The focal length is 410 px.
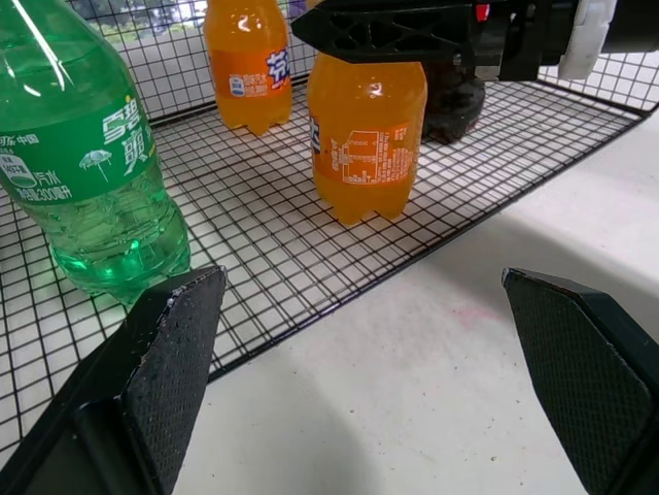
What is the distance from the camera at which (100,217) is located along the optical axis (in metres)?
0.16

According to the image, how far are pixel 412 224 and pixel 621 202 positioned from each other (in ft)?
0.45

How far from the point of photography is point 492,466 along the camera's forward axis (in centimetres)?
14.2

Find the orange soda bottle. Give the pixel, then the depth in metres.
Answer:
[366, 140], 0.203 metres

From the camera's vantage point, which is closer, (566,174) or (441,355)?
(441,355)

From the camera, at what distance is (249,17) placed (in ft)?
0.90

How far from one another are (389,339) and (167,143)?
24.8 cm

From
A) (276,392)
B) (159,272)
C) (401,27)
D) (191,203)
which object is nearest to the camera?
(401,27)

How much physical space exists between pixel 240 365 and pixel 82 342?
0.08 meters

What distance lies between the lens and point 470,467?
5.62 inches

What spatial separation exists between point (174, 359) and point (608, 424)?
7.4 cm

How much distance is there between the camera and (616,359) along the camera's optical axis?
0.207ft

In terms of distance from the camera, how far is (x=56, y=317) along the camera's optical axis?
0.20 meters

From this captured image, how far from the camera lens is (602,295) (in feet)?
0.24

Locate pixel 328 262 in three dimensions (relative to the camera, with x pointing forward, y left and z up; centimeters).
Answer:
(22.4, 0.0, -0.7)

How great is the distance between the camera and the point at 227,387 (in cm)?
16.9

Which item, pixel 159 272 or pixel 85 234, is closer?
pixel 85 234

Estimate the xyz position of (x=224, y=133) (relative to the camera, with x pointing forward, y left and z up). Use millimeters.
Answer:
(339, 87, 97)
